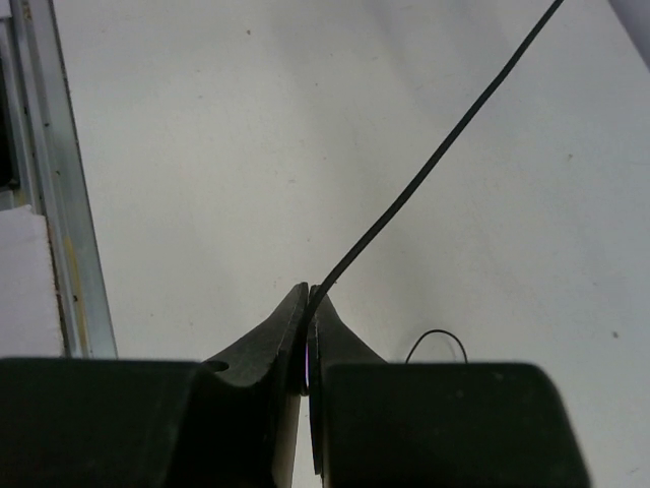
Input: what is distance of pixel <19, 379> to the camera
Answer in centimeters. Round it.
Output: 3
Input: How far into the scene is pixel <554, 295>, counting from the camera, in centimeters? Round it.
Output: 42
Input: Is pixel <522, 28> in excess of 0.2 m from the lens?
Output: yes
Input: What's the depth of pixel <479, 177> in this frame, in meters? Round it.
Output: 0.45
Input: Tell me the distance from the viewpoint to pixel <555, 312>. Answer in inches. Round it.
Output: 16
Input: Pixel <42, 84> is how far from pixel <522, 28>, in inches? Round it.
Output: 23
